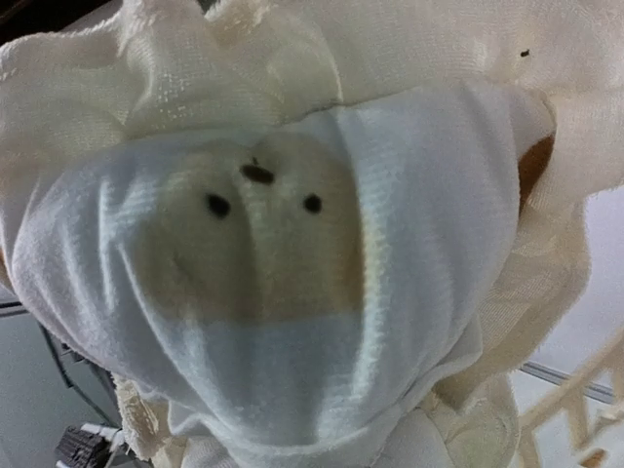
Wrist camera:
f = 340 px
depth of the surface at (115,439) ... 0.66 m
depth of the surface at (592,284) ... 0.48 m
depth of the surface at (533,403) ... 0.62 m
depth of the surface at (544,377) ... 0.68 m
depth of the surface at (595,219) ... 0.43 m
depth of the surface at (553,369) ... 0.67 m
